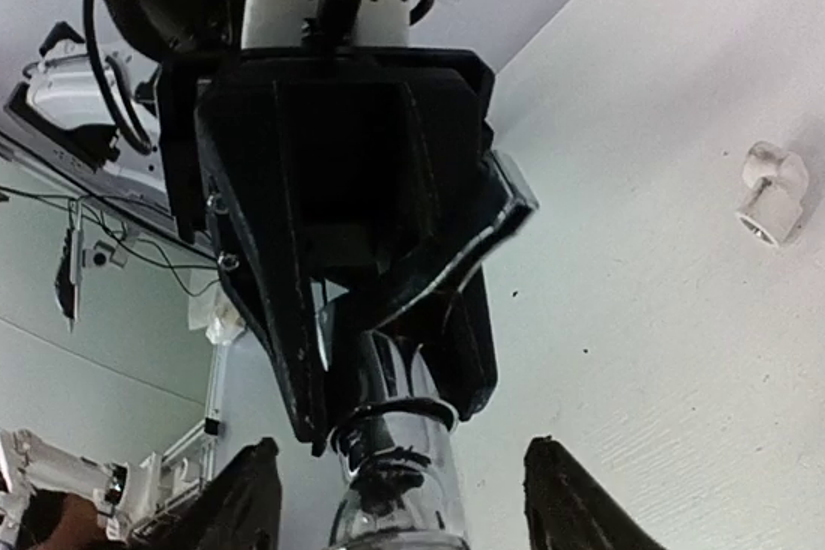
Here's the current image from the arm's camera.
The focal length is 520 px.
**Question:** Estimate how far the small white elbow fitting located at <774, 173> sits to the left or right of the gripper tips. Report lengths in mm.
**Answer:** 230 mm right

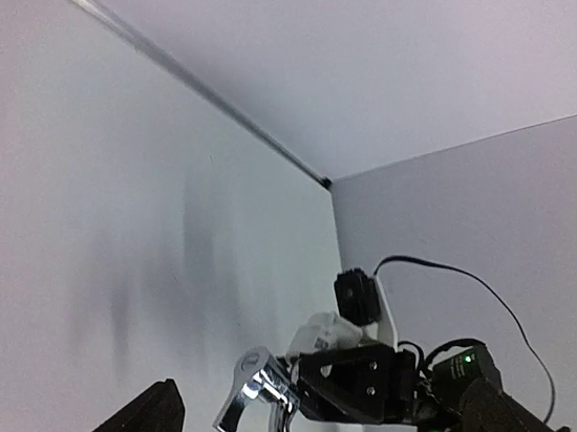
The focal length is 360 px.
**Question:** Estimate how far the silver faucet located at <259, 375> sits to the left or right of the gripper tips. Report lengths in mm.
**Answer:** 44 mm left

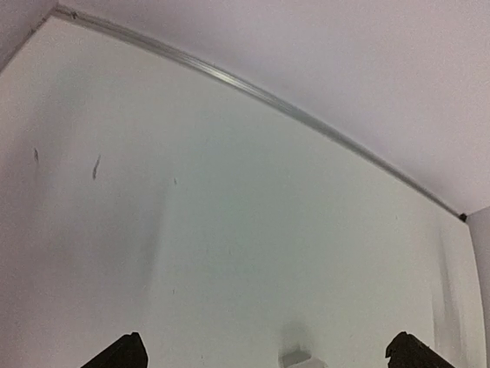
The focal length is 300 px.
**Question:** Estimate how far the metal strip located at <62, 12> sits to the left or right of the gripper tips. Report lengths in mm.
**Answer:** 267 mm left

